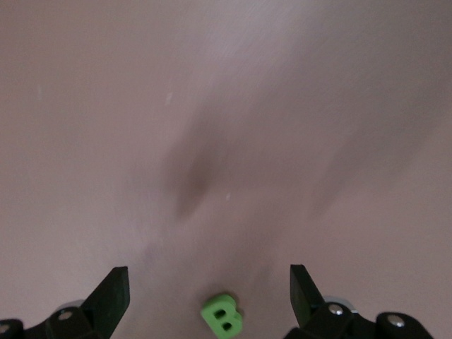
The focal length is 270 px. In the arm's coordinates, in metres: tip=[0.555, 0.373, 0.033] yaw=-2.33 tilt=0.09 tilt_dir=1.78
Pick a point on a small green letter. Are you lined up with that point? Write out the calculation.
Small green letter: at (220, 314)
Where the gripper would land: (214, 243)
Error right in the picture ~ 0.004 m
Error up in the picture ~ -0.055 m
Picture right, in the arm's axes = (cos(yaw), sin(yaw)) = (cos(-2.33), sin(-2.33)) = (-0.688, -0.725)
Picture up, in the arm's axes = (-sin(yaw), cos(yaw)) = (0.725, -0.688)
Move = error right * picture right + error up * picture up = 0.004 * (-0.688, -0.725) + (-0.055) * (0.725, -0.688) = (-0.043, 0.035) m
Goal = tip + move = (0.555, 0.373) + (-0.043, 0.035) = (0.512, 0.408) m
Length of the move = sqrt((-0.043)**2 + 0.035**2) = 0.055 m
Lined up (within 0.02 m)? 0.055 >= 0.02, so no
